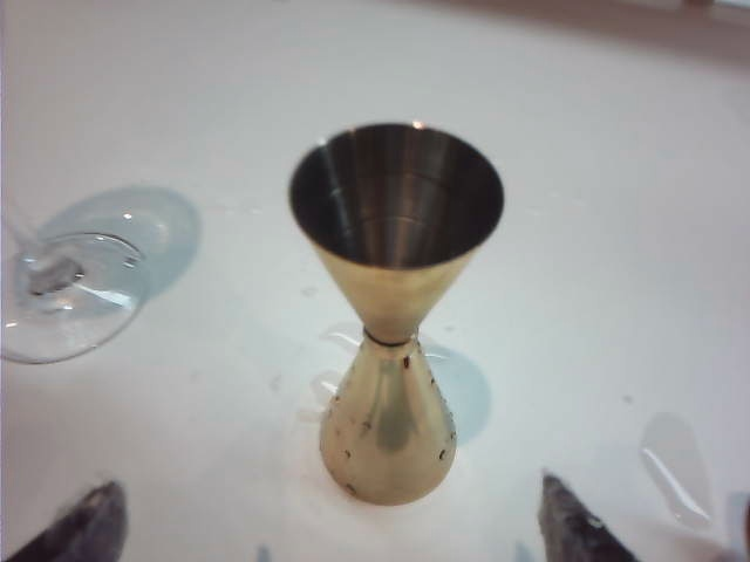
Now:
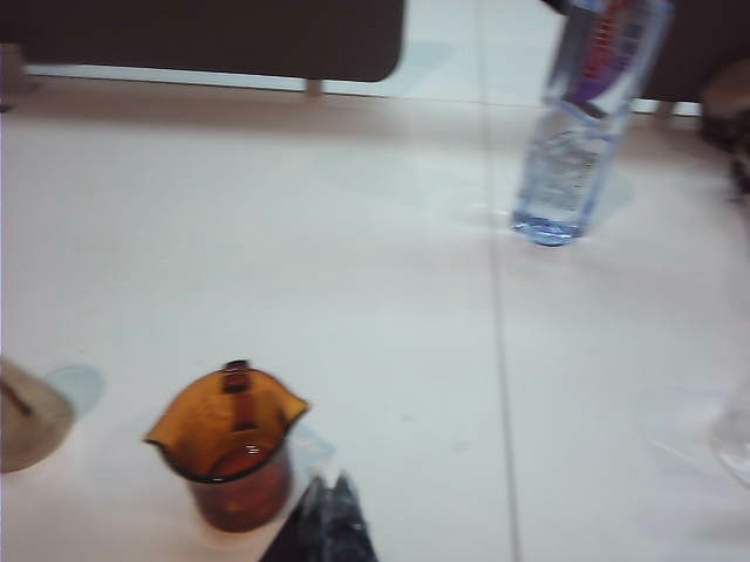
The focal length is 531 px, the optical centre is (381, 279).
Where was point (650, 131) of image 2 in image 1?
out of view
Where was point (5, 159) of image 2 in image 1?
[313, 34]
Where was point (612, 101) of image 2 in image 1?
out of view
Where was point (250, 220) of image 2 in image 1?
[650, 176]
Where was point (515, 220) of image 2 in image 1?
out of view
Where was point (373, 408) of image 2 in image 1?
out of view
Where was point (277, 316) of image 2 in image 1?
[734, 350]
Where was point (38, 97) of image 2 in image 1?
out of view
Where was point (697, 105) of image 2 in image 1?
out of view
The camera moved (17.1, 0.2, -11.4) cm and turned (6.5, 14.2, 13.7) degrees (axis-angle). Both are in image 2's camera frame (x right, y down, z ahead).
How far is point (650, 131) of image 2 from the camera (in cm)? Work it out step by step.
In image 1: out of view, so can't triangulate
Depth ~ 58.5 cm
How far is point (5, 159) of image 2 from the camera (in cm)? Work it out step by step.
In image 1: (313, 34)
Lens distortion: small
Without the rotation = (313, 34) rotated by (-6.5, -14.2, -13.7) degrees = (127, 127)
Disparity in x = 127 - 5 = 122 px
Pixels from centre = 127 - 381 = -254 px
Depth = (focal length * move right - pixels from centre * move ahead) / disparity = (531 * 17.1 - (-254) * (-11.4)) / 122 = (9080.1 - 2895.6) / 122 = 6184.5 / 122 = 50.7 cm
